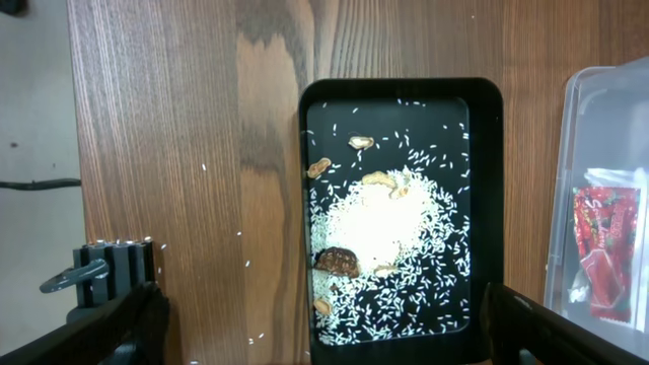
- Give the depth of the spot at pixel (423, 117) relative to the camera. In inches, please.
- 13.0 in
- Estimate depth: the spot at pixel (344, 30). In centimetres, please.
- 32.0 cm
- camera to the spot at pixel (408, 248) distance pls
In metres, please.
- 0.337 m
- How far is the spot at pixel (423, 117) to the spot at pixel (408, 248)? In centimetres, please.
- 13.5 cm
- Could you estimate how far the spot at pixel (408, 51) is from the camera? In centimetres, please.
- 32.8 cm
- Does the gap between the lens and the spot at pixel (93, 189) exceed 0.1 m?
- yep
